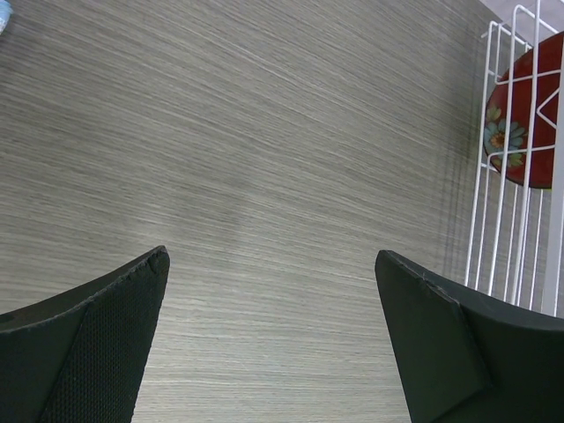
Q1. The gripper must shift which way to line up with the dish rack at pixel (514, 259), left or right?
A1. right

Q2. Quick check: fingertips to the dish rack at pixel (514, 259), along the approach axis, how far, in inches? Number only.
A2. 6.3

